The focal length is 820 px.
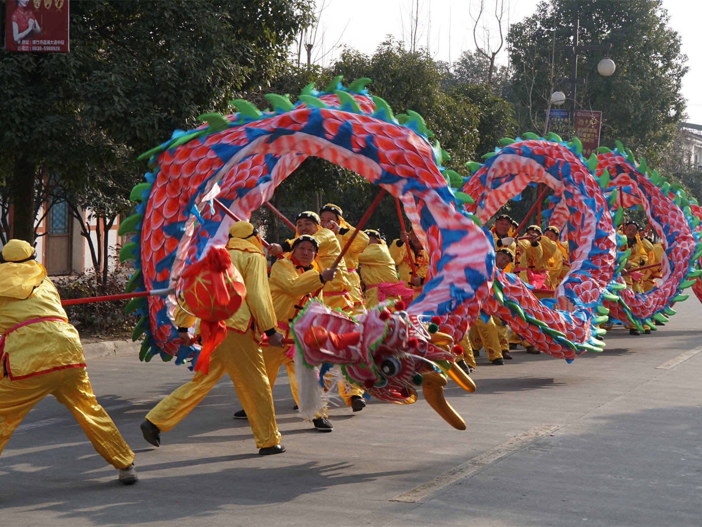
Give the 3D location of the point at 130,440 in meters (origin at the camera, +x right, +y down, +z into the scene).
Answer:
(-1.79, 1.43, 6.65)

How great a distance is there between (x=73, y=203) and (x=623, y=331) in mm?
10483

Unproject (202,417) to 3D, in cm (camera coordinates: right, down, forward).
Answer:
(-140, 144, 772)

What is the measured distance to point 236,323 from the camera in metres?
6.12

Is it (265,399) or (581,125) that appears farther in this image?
(581,125)

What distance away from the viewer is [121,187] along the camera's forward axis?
13750 millimetres

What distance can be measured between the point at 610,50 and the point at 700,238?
16.1 meters

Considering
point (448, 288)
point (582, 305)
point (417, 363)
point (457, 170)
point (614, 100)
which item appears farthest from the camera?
point (614, 100)

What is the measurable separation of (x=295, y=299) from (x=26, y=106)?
496cm

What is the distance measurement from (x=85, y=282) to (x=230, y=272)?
813cm

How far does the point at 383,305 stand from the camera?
5.37 meters

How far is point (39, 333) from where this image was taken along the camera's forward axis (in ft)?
16.7

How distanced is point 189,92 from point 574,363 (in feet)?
20.7

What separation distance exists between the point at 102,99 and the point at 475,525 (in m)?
7.50

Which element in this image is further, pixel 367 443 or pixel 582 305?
pixel 582 305

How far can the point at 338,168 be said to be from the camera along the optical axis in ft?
46.6

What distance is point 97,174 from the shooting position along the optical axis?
12.9 m

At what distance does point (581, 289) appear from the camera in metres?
10.5

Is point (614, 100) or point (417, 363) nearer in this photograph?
point (417, 363)

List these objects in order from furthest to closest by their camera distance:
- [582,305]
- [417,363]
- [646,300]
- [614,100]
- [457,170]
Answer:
[614,100] → [457,170] → [646,300] → [582,305] → [417,363]

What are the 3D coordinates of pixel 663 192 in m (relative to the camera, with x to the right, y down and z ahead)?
(5.61, -1.27, 14.74)

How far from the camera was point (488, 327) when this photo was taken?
1133cm

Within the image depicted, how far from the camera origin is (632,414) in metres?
7.69
